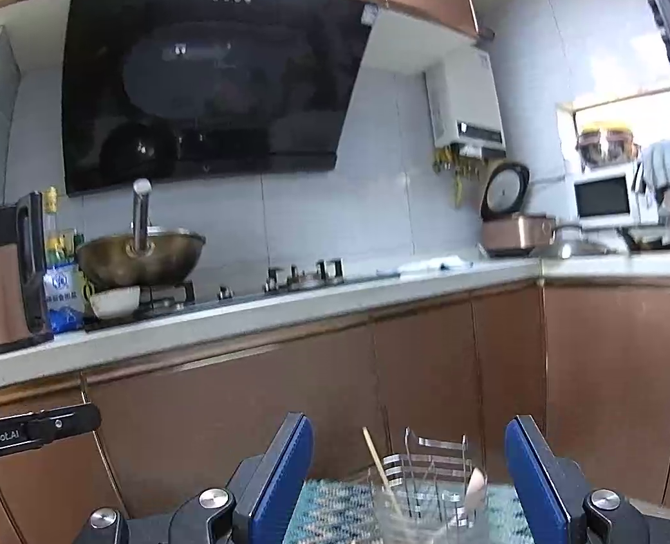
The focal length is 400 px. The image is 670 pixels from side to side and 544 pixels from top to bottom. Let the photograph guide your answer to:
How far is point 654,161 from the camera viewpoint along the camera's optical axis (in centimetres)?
92.6

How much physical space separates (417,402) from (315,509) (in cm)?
36.7

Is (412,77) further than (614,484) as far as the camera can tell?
Yes

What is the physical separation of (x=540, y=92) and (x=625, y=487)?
1.670 metres

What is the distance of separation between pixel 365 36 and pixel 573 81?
3.264 ft

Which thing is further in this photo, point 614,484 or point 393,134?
point 393,134

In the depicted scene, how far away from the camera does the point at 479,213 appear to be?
172.5cm

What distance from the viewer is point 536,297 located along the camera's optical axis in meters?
1.054

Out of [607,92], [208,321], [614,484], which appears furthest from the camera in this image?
[607,92]

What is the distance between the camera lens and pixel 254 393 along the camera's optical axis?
68.0 cm

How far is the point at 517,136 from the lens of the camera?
1.681m

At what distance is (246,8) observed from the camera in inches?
34.41

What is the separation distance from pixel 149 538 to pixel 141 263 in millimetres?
777

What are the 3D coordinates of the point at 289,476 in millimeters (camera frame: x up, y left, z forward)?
(-54, 14, 97)

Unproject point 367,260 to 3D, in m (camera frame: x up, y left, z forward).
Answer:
(0.044, -0.121, 1.466)

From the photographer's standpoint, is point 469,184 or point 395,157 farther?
point 469,184

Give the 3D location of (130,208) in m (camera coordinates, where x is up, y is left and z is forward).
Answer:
(0.209, 0.635, 1.101)

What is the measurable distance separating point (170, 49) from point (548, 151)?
154.7cm

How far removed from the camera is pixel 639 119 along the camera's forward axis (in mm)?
1197

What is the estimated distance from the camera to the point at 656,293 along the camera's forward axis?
74.0 centimetres

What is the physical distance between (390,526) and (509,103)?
1.895m

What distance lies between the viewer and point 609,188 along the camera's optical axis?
4.167 feet

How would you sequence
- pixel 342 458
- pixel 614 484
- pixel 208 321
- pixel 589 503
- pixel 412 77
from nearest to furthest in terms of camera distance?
pixel 589 503 < pixel 208 321 < pixel 342 458 < pixel 614 484 < pixel 412 77
